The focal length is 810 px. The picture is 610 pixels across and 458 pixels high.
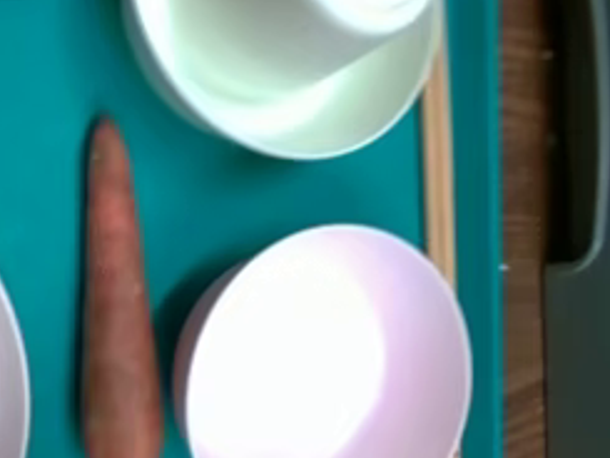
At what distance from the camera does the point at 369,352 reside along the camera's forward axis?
338 mm

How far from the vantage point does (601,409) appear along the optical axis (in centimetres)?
38.0

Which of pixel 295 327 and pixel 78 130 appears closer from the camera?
pixel 78 130

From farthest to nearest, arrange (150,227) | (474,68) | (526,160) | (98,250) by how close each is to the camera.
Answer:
(526,160) > (474,68) > (150,227) > (98,250)

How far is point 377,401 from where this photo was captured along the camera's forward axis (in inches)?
13.22

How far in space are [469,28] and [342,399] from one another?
0.563 feet

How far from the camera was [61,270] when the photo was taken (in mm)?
286

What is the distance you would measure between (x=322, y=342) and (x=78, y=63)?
144mm

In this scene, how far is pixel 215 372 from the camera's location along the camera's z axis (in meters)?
0.31

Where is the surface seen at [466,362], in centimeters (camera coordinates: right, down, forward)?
(6.2, 5.1, 30.7)

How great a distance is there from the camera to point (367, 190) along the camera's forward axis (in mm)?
350

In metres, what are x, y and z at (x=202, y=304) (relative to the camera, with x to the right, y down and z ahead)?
(-0.036, 0.027, 0.281)

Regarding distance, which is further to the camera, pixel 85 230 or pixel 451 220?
pixel 451 220

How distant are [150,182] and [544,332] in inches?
8.45

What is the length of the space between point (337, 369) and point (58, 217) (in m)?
0.13

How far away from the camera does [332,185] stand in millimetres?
341

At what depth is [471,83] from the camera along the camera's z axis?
0.36 meters

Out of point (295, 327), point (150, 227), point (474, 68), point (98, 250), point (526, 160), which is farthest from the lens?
point (526, 160)

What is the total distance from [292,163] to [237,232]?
3.7cm

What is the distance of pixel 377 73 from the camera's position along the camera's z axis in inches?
11.70

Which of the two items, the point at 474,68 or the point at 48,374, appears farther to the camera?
the point at 474,68

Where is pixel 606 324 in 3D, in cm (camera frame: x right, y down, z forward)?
(14.0, 4.5, 37.5)
